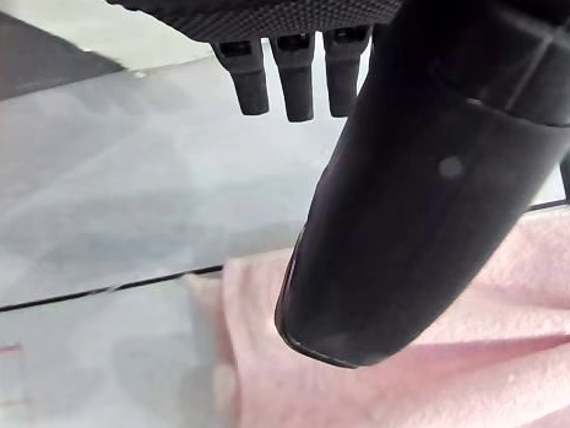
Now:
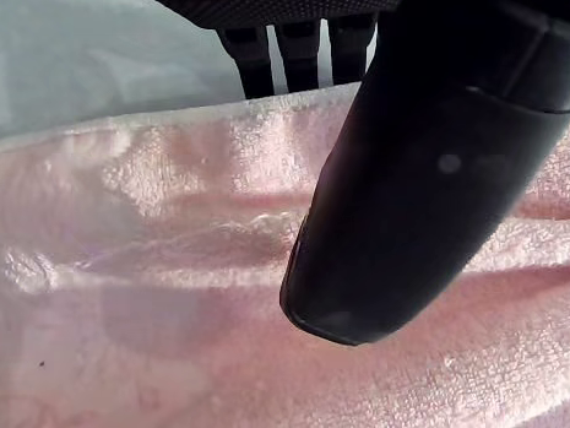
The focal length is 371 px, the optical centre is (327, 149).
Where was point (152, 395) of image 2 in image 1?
[341, 392]
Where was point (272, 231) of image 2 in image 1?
hidden
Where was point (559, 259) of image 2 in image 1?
[528, 334]
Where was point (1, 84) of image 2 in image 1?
[237, 225]
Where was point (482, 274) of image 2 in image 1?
[492, 340]
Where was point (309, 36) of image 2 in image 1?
on the gripper
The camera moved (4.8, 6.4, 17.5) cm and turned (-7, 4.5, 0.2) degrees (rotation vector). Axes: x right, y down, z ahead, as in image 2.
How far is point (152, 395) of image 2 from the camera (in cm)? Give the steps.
In image 1: (341, 392)
Lens distortion: small
With the camera's turn undone = (341, 392) rotated by (7, -4.5, -0.2) degrees = (313, 332)
Parallax in x = 313 − 152 = 161 px
Pixels from centre = 313 − 327 = -14 px
Depth = (focal length × move right − pixels from centre × move ahead) ÷ parallax = (371 × 4.8 − (-14) × 17.5) ÷ 161 = (1780.8 − (-245)) ÷ 161 = 2025.8 ÷ 161 = 12.6 cm
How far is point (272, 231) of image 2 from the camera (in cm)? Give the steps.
In image 1: hidden, so can't triangulate
Depth ≈ 13.4 cm
